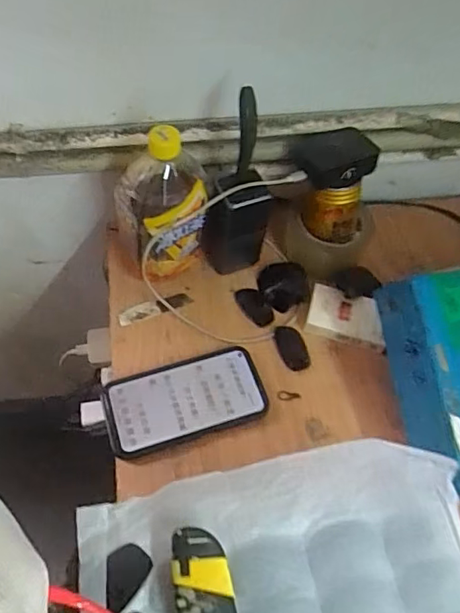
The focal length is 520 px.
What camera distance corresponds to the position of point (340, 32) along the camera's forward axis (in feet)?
1.604

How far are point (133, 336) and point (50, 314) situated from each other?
35.9cm

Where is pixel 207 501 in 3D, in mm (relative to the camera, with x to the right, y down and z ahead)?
(-18, 145, 405)

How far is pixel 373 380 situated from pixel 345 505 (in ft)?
0.688

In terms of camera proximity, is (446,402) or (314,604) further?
(446,402)

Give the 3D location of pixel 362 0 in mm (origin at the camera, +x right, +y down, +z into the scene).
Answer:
(117, -272, 452)

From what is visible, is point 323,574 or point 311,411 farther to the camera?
point 311,411

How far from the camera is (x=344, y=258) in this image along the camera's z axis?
0.644 m

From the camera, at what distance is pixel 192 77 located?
20.59 inches

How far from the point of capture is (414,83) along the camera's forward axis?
0.591 m

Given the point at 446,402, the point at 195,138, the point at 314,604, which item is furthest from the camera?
the point at 195,138

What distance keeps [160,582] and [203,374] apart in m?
0.221

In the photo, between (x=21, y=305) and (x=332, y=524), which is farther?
(x=21, y=305)

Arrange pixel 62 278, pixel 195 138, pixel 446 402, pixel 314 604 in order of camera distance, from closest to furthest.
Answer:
pixel 314 604 < pixel 446 402 < pixel 195 138 < pixel 62 278

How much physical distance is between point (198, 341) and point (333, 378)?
0.153m

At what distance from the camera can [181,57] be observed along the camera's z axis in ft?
1.626

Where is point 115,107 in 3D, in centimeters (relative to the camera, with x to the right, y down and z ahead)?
(-12.4, -21.6, 54.0)

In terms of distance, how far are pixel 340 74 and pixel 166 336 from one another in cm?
34.5

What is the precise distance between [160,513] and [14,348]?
0.658 meters

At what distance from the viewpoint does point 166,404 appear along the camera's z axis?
1.788 feet

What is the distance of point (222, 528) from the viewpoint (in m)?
0.399

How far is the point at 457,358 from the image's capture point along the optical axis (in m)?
0.489

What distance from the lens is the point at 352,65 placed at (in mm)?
546
